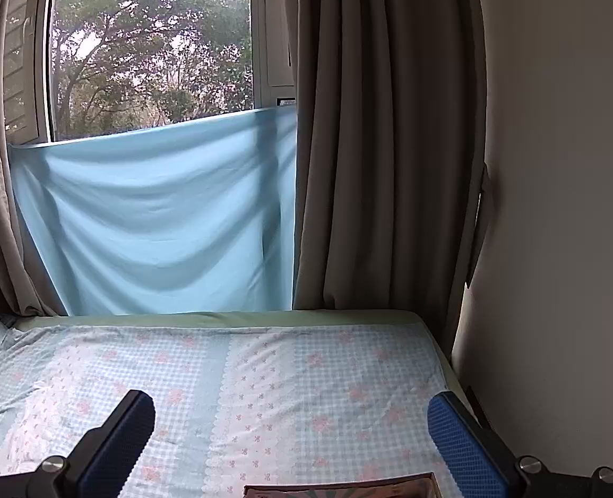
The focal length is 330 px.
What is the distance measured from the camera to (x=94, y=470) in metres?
0.056

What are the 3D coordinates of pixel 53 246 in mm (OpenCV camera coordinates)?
(-1074, -61, 1091)

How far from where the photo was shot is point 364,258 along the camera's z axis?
39.70 inches

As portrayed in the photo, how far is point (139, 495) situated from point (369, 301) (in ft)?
2.867

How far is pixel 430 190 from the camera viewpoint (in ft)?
3.008

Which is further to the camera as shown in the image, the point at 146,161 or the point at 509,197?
the point at 146,161

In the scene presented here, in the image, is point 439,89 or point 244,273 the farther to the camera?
point 244,273

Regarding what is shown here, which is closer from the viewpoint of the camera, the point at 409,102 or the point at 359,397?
the point at 359,397

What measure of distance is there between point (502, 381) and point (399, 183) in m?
0.634

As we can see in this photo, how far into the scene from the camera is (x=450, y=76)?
0.745 metres

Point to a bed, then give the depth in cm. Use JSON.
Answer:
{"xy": [192, 396], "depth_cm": 68.6}

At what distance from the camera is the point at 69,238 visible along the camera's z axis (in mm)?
1089

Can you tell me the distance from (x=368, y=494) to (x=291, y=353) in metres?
0.456

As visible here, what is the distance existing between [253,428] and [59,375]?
621mm

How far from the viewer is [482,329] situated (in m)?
0.870

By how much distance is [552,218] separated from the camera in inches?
22.61

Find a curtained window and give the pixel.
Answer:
[150,44]

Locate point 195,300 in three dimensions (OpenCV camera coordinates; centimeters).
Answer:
(-44.0, 19.7, 122.5)

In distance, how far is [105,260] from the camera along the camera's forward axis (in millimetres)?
1140
